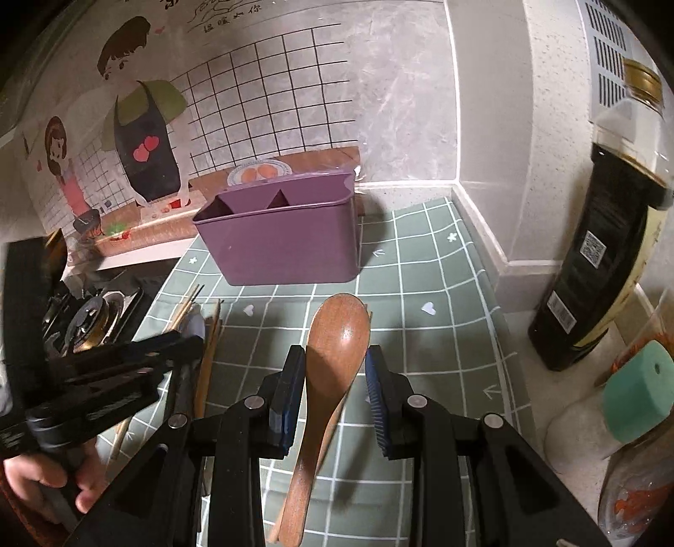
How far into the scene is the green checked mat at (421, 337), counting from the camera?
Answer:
~23.1 centimeters.
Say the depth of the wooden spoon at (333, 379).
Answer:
~11.5 centimeters.
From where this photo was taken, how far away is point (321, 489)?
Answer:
~14.5 centimeters.
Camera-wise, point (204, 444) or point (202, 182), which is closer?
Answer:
Point (204, 444).
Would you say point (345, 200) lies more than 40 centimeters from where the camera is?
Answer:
No.
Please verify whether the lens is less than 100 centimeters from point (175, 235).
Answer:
Yes.
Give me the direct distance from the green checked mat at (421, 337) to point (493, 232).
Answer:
~13.9 centimeters.
